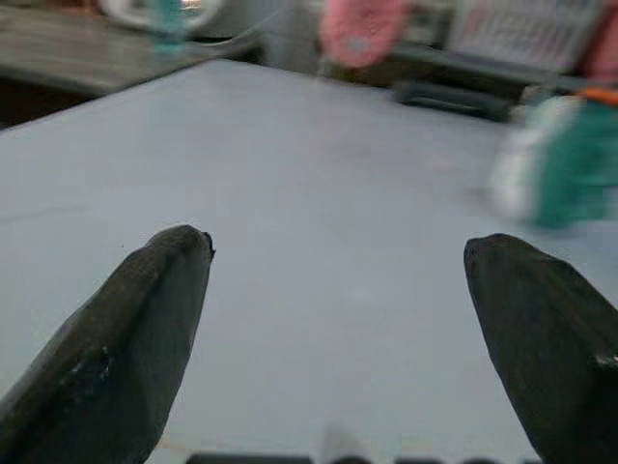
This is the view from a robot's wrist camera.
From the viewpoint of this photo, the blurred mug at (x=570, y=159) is 0.26 metres away.
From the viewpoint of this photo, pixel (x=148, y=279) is 0.07 metres away.
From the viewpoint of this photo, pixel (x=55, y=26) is 0.88 metres away.
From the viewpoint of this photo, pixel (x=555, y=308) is 0.07 metres away.
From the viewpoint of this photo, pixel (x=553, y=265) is 0.08 metres away.
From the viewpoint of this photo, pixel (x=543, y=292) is 0.07 metres away.
